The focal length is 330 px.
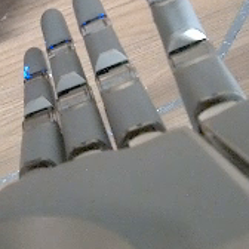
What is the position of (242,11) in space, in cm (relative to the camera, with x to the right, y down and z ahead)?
(11.1, -10.6, 36.4)

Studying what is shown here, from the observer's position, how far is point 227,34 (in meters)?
0.385

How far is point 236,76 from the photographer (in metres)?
0.495

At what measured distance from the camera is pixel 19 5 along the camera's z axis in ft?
0.639

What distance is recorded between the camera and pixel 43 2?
0.671 ft

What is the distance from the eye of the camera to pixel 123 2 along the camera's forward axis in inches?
9.86

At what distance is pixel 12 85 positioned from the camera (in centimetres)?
25.0

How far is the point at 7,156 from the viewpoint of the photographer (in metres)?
0.332

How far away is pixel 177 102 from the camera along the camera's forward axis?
0.459 m

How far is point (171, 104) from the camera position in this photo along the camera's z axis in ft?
1.488
